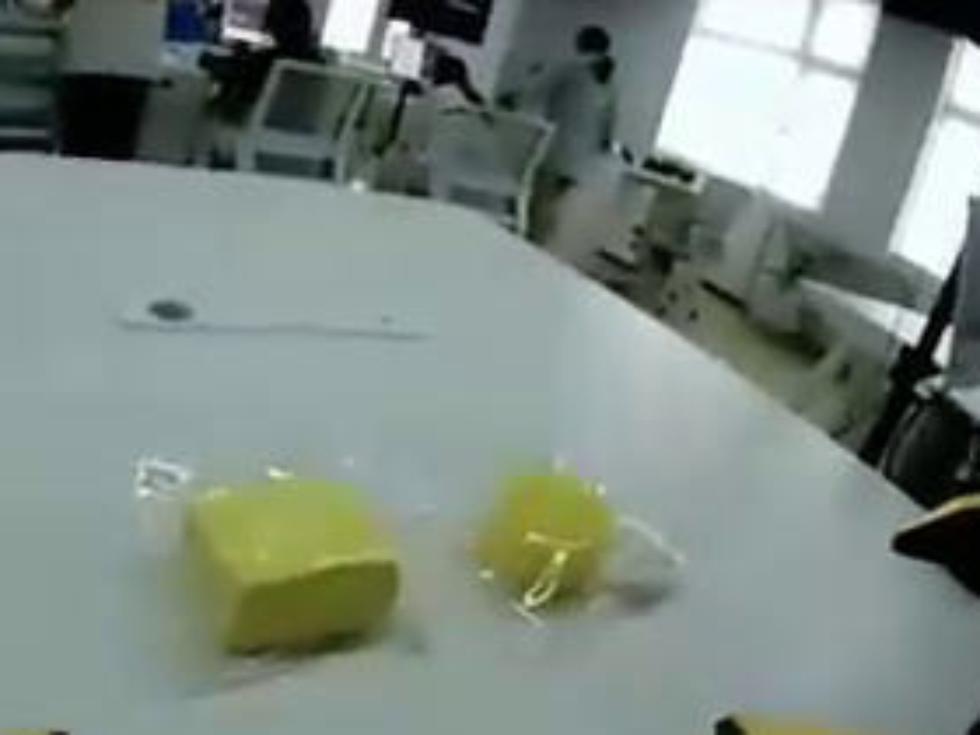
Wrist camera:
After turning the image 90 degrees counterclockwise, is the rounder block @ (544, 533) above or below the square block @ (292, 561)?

Above

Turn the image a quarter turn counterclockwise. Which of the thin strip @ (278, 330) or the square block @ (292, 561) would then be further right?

The square block

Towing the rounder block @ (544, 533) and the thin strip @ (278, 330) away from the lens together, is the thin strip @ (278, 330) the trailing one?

No

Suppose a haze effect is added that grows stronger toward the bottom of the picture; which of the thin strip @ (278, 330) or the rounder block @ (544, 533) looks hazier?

The rounder block

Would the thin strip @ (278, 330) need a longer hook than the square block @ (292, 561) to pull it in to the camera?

Yes

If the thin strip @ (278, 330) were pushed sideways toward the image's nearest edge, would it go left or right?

Left

